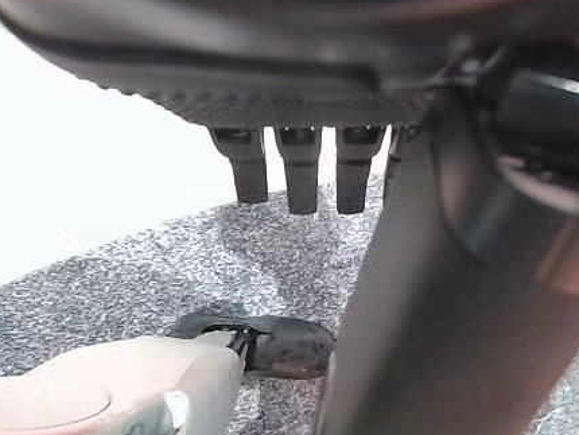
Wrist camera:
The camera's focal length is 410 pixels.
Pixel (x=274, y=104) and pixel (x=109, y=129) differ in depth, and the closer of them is pixel (x=274, y=104).
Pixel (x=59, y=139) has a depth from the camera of 0.493 m.
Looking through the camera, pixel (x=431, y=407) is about 0.059 m away.
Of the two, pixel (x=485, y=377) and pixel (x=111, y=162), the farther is pixel (x=111, y=162).
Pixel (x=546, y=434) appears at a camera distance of 0.483 m.
